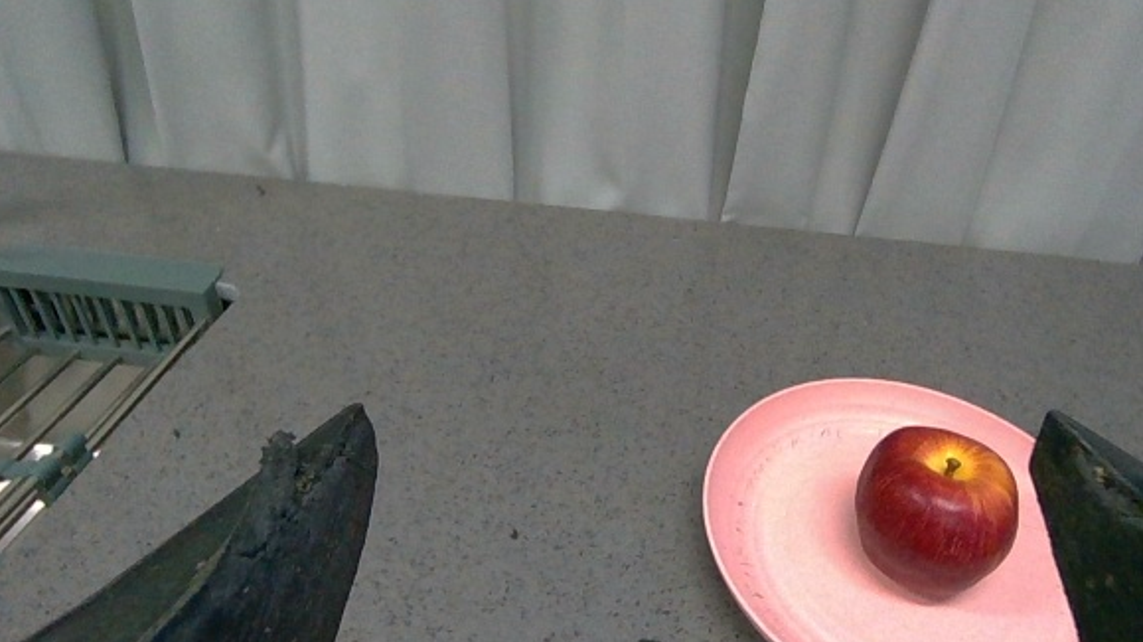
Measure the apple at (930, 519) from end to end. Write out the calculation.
Actual span ≈ 8.3 cm
Edges: (898, 586), (971, 439)
Span in pixels = √((971 − 898)² + (586 − 439)²) = 164 px
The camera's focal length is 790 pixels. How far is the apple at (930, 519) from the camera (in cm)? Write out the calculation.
Depth = focal length × actual span / span in pixels = 790 × 8.3 / 164 = 40.0 cm
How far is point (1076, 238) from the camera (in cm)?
72.1
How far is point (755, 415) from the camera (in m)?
0.487
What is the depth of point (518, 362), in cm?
55.8
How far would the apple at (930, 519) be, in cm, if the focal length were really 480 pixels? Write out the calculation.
Depth = focal length × actual span / span in pixels = 480 × 8.3 / 164 = 24.3 cm
